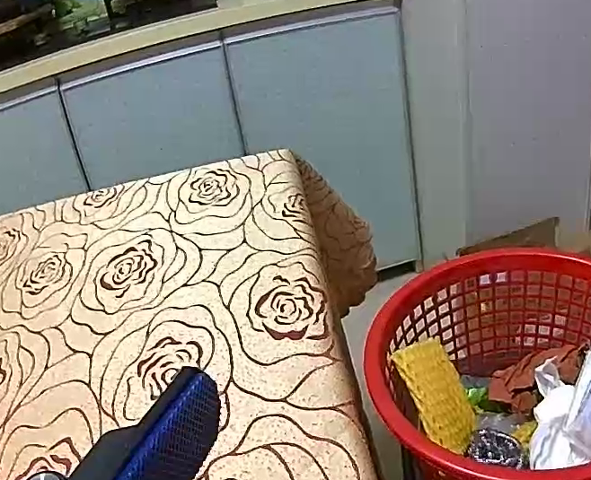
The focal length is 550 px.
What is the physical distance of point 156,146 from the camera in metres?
1.158

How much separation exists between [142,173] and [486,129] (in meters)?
0.727

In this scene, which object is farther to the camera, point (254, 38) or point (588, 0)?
point (254, 38)

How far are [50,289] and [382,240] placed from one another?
1030mm

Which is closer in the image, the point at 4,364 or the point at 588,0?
the point at 4,364

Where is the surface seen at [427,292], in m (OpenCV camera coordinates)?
(0.094, 0.038, 0.390)

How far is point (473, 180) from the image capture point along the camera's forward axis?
1039 millimetres

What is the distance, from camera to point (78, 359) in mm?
386

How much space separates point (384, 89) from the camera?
1187 mm

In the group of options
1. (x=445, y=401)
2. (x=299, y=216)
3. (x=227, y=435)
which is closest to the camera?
(x=227, y=435)

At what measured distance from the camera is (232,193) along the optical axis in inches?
22.09

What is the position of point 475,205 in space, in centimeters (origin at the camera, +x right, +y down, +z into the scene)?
(36.1, -6.9, 107.3)

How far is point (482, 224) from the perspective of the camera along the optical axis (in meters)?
1.101

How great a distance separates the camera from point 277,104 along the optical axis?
116.5 cm

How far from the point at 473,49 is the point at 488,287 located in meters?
0.638

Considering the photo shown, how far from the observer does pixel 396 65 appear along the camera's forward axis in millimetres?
1164

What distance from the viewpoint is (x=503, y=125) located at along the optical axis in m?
0.984

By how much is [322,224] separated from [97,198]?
277 mm

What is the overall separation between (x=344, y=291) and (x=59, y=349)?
0.442 m

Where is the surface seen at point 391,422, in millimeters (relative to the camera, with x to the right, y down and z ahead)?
(49, 100, 289)

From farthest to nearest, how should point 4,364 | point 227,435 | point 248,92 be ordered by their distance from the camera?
1. point 248,92
2. point 4,364
3. point 227,435

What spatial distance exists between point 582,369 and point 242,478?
22.2 centimetres
